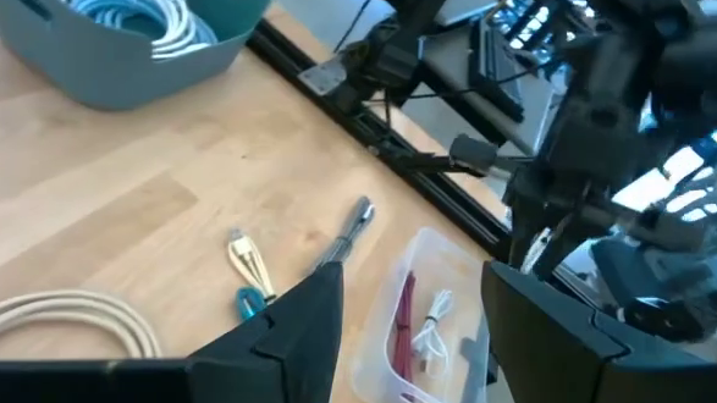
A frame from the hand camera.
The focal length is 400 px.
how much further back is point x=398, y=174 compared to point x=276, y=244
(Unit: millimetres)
That's about 207 mm.
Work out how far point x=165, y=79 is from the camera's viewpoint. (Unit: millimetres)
It's roughly 445 mm from the lens.
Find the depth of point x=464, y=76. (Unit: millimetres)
Somewhere near 921 mm.
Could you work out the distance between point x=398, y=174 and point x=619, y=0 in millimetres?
~417 mm
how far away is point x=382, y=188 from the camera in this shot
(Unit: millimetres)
It's about 616 mm away.
